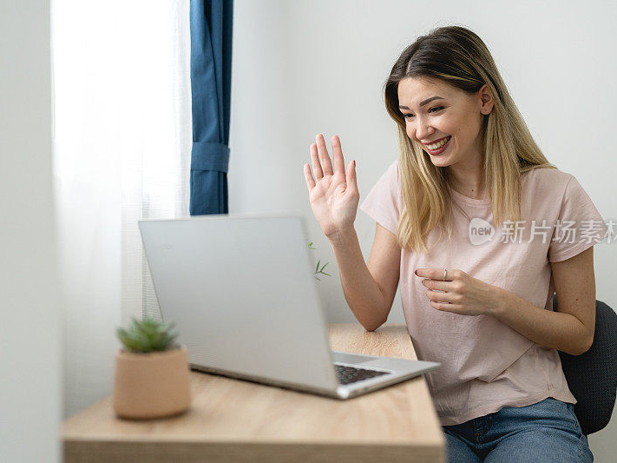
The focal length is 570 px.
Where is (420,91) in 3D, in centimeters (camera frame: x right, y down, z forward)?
(25, -32, 128)

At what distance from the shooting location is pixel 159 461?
624 mm

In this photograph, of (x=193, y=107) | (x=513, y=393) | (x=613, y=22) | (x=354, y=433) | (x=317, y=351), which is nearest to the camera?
(x=354, y=433)

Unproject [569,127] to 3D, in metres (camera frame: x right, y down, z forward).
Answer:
(0.86, -0.34, 1.86)

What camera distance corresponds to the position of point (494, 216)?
1.29 m

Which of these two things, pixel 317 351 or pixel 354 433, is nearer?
pixel 354 433

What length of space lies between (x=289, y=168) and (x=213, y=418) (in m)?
1.34

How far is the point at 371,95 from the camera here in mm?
1930

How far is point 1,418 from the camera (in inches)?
25.2

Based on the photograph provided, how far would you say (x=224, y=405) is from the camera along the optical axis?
0.74 meters

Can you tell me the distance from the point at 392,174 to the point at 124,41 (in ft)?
2.36

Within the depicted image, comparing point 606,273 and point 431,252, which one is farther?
point 606,273

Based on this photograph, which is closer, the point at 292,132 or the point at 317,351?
the point at 317,351

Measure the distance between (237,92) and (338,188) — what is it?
0.96 metres

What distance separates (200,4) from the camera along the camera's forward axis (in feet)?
4.76

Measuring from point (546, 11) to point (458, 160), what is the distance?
880mm

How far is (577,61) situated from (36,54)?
172cm

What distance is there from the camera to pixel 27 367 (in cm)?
65

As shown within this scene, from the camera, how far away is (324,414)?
0.69 m

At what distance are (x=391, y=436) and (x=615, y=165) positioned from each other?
1599mm

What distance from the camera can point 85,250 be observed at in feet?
3.03

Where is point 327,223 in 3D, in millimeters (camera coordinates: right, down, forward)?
(39, -16, 1152)

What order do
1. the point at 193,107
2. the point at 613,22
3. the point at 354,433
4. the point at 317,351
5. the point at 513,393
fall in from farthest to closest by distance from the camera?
the point at 613,22 > the point at 193,107 > the point at 513,393 > the point at 317,351 > the point at 354,433
